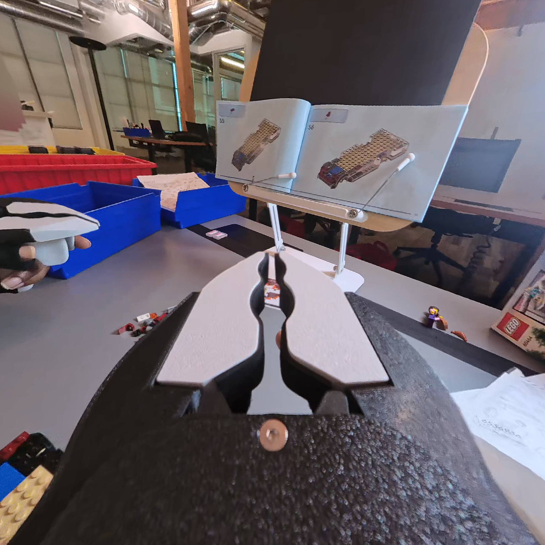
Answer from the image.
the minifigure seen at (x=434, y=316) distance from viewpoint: 36.6 cm
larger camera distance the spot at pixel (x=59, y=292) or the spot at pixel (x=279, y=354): The spot at pixel (x=59, y=292)
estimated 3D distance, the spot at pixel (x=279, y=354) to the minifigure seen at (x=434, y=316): 25.3 cm
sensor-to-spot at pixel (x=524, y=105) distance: 296.7 cm
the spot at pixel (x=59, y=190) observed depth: 54.6 cm
